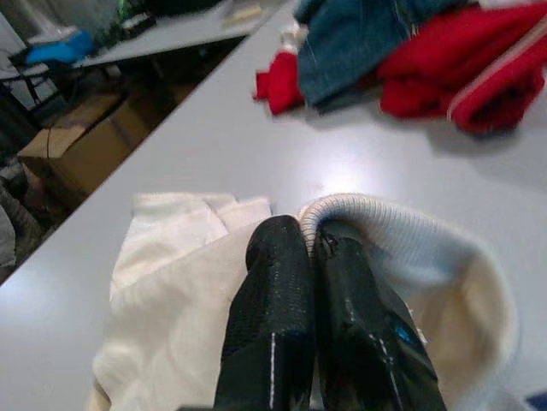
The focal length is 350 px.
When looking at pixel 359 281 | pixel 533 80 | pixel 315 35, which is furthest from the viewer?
pixel 315 35

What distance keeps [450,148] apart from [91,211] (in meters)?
0.505

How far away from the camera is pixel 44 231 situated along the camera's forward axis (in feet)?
3.474

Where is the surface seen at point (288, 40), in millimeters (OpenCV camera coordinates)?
(26, -346, 706)

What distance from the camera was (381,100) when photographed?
0.468 m

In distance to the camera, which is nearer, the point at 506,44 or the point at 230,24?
the point at 506,44

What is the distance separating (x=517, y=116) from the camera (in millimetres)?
354

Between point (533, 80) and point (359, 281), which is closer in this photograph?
point (359, 281)

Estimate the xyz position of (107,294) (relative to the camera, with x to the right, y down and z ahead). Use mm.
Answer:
(-188, 96, 385)

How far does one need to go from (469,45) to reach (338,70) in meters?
0.166

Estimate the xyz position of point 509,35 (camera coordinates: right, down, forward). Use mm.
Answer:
(230, -171, 335)

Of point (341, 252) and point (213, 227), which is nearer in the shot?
point (341, 252)

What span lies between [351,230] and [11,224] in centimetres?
115.8

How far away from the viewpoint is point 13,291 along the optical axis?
0.451m

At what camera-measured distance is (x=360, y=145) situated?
17.07 inches

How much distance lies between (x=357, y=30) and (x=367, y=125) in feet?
0.432

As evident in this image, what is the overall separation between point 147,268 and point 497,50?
0.429 meters

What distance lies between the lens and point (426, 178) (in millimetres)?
362

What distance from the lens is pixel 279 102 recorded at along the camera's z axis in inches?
21.21

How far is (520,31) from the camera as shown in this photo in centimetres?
33.1

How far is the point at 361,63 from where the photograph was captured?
463 mm

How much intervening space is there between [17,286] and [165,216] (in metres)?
0.230

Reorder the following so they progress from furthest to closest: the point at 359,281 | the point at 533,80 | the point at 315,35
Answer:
the point at 315,35
the point at 533,80
the point at 359,281
